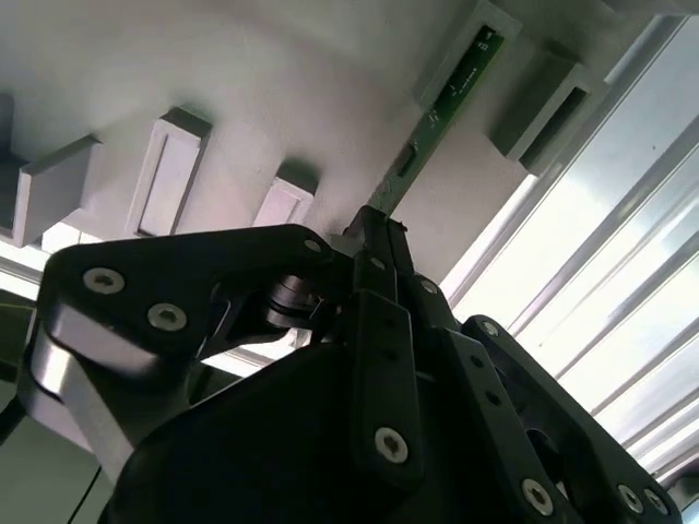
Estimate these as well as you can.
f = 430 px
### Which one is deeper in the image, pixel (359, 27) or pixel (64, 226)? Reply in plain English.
Pixel (64, 226) is further.

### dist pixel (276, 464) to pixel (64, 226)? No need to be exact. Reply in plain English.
About 19 cm, straight-line.

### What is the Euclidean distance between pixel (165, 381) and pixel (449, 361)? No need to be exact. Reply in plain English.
6 cm or so.

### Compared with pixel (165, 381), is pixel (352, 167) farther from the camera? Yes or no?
Yes

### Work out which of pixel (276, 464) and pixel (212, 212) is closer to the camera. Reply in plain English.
The nearer one is pixel (276, 464).

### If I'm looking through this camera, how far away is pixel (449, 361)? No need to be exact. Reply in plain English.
Estimated at 9 cm.

